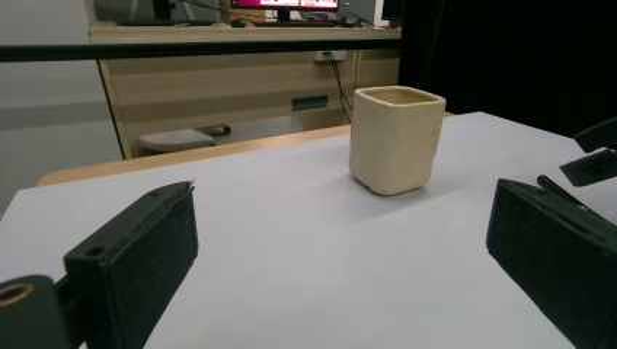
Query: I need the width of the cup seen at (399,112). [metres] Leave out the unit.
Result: 0.095
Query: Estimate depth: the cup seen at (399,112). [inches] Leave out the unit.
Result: 12.2
